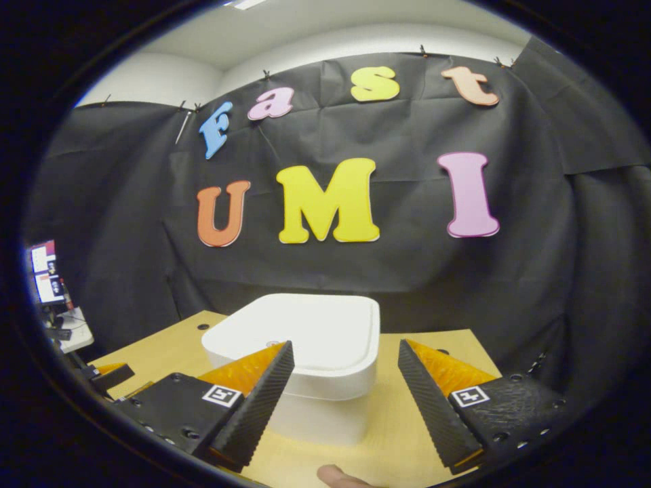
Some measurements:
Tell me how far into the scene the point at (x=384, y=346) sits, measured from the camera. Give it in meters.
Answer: 0.592
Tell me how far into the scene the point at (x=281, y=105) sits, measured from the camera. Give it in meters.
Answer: 0.760
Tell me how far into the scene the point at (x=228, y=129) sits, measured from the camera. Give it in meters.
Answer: 0.841
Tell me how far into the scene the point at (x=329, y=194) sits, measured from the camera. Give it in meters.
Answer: 0.695
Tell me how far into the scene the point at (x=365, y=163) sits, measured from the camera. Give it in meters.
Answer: 0.650
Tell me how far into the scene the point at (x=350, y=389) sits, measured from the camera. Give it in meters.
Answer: 0.152
